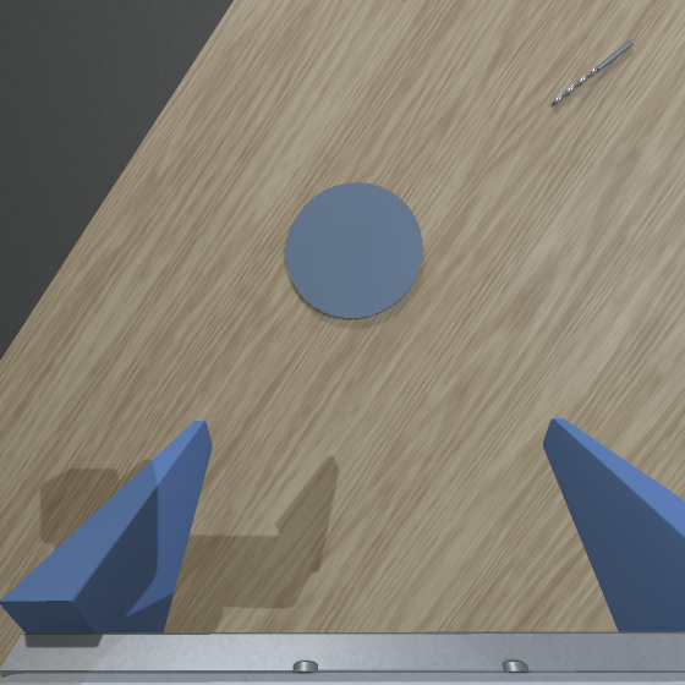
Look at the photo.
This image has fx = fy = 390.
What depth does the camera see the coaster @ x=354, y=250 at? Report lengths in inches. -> 10.8in
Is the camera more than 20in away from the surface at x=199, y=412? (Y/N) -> N
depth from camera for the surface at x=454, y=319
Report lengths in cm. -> 26.7cm
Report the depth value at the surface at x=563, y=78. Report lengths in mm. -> 265mm
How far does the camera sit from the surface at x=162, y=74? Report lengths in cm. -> 134.1cm
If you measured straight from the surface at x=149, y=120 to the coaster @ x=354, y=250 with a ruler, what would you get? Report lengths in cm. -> 143.9cm
